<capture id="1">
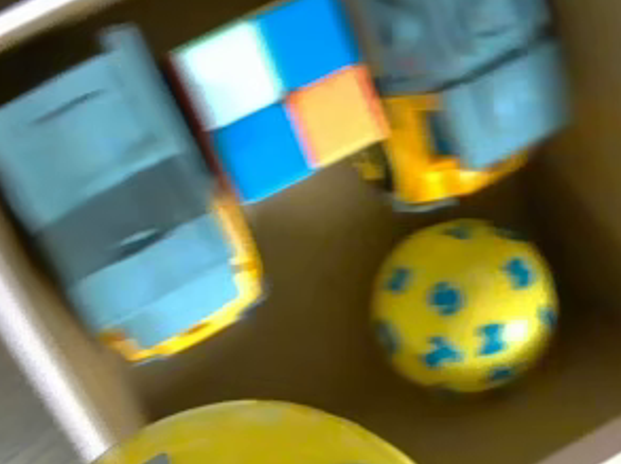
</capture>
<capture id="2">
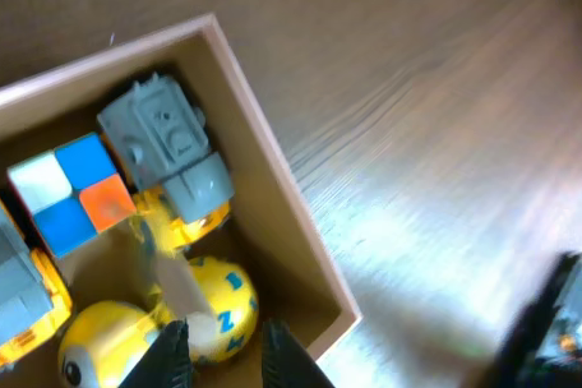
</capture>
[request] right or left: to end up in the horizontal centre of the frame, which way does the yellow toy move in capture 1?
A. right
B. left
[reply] B
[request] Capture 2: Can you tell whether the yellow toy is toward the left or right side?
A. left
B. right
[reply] A
